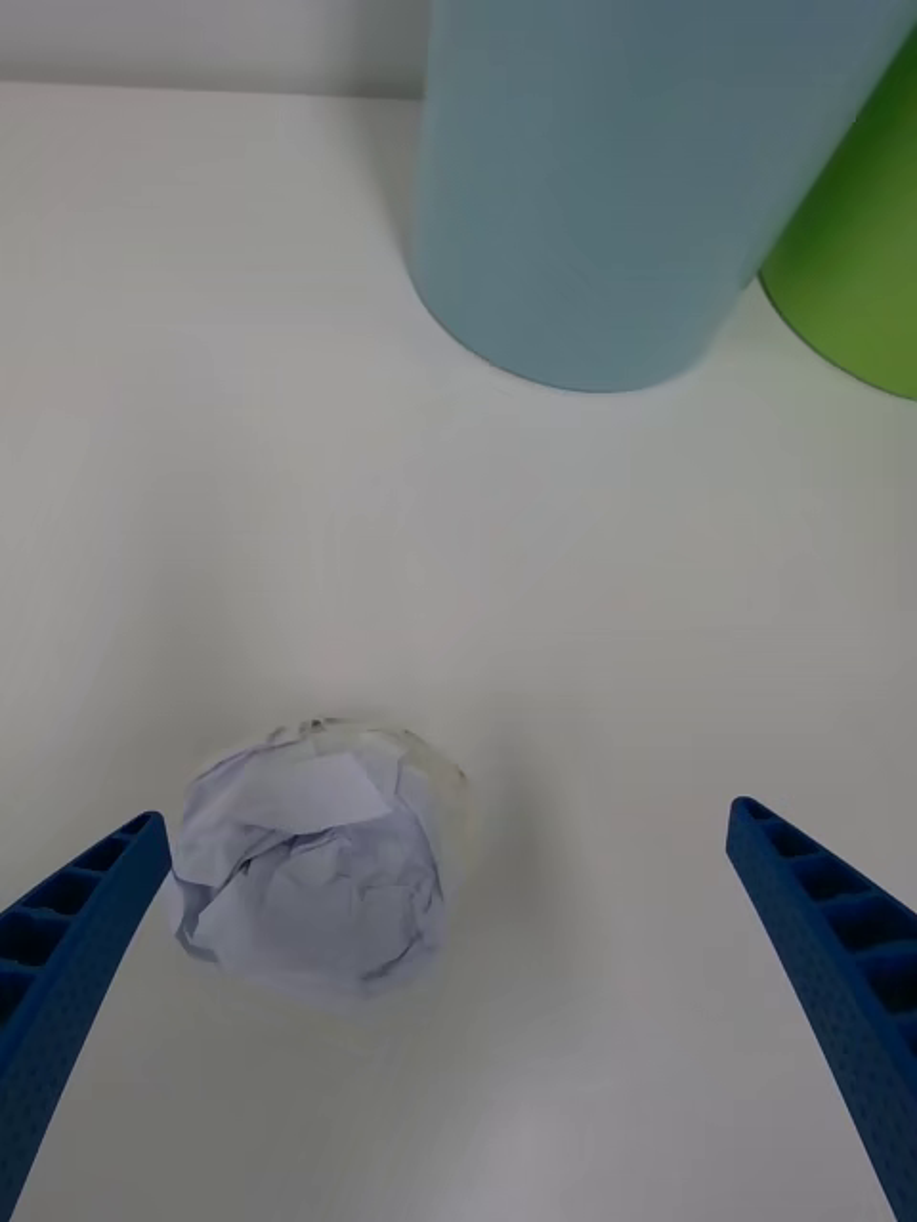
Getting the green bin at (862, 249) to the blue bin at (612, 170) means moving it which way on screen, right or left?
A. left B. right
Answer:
A. left
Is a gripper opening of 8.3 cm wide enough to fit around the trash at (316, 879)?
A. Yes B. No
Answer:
A. Yes
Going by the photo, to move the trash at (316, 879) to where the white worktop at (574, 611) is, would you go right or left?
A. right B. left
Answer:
A. right
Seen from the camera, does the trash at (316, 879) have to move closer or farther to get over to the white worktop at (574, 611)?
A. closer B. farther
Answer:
B. farther
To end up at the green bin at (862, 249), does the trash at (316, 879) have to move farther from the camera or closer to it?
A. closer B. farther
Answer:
B. farther
